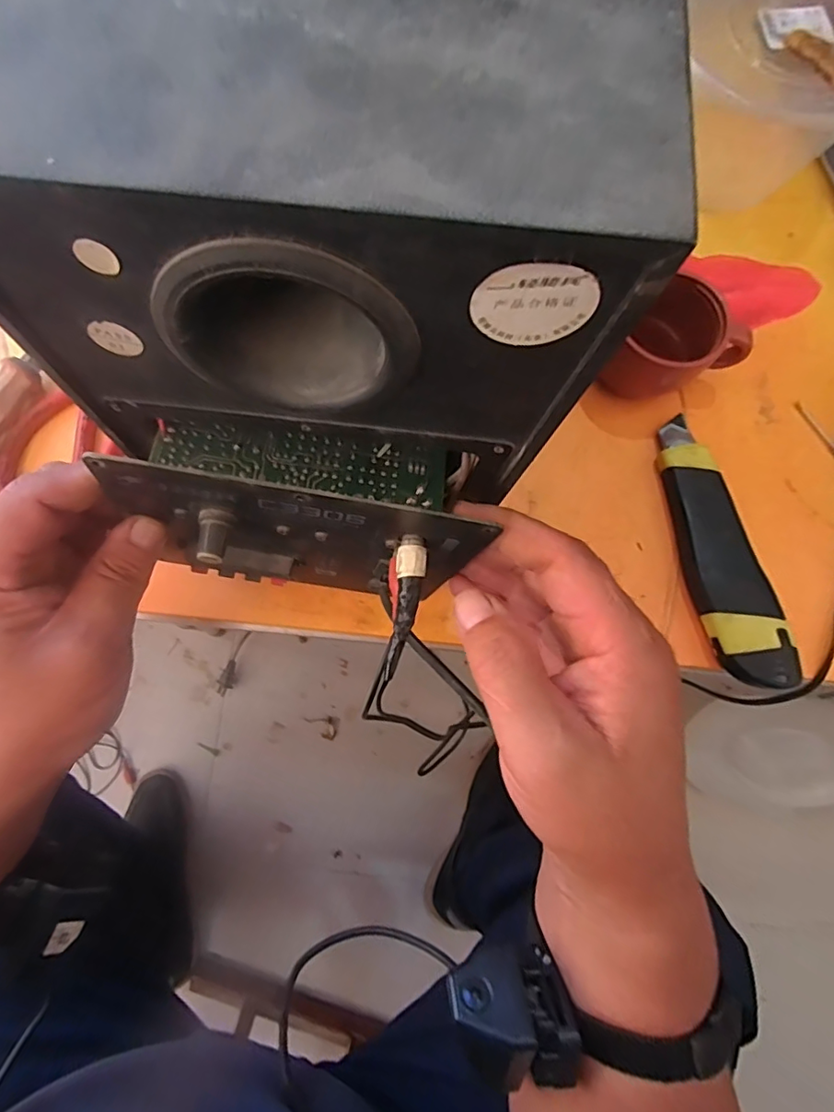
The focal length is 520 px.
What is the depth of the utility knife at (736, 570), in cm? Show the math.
Edge pixels: (661, 427), (779, 692)
Actual size parallel to the image plane ≈ 16.6 cm
Size in the image = √((779 − 661)² + (692 − 427)²) = 290 px
Distance = focal length × actual size / size in the image = 520 × 16.6 / 290 = 29.8 cm
